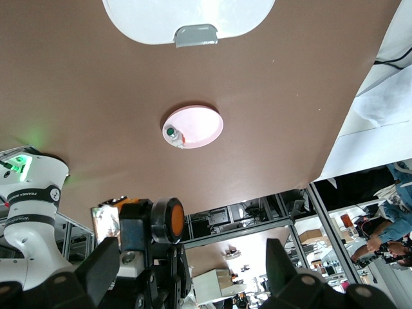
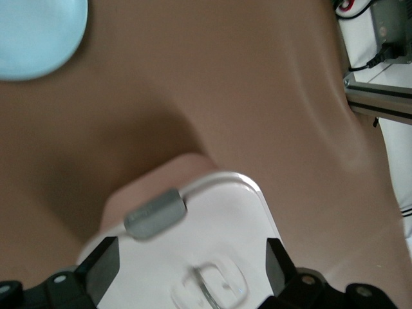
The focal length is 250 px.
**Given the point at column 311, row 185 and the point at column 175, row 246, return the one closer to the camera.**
The point at column 311, row 185 and the point at column 175, row 246 differ in depth, and the closer of them is the point at column 175, row 246.

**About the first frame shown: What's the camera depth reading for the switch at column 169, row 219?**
The switch at column 169, row 219 appears at a camera distance of 26.1 cm.

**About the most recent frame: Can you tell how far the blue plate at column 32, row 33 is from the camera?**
The distance from the camera to the blue plate at column 32, row 33 comes out to 29.2 cm.

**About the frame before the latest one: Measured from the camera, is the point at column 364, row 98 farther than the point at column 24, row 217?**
Yes.

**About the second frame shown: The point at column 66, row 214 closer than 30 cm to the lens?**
No.

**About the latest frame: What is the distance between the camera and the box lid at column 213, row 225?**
The distance from the camera to the box lid at column 213, row 225 is 29.3 cm.

